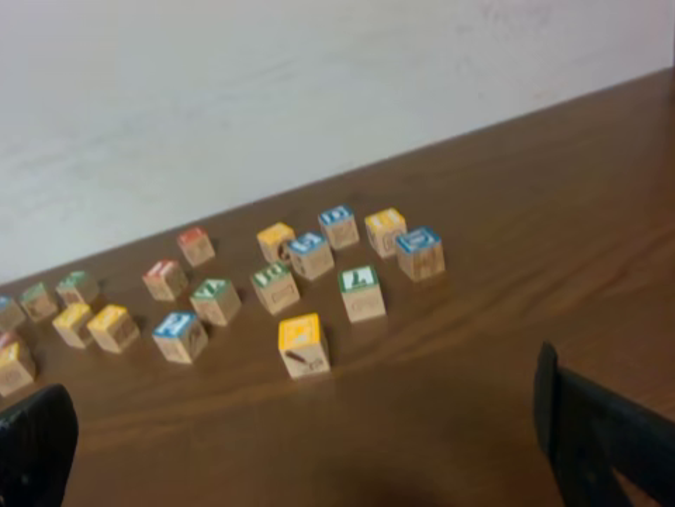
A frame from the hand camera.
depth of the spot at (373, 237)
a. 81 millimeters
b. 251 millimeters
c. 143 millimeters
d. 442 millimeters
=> d. 442 millimeters
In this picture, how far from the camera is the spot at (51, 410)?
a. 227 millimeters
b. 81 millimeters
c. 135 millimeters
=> b. 81 millimeters
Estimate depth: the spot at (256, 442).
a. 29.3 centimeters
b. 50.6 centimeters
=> a. 29.3 centimeters
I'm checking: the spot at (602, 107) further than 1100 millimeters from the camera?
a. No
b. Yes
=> a. No
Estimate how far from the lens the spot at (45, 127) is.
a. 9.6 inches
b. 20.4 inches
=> b. 20.4 inches
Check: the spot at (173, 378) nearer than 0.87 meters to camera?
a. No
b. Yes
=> b. Yes
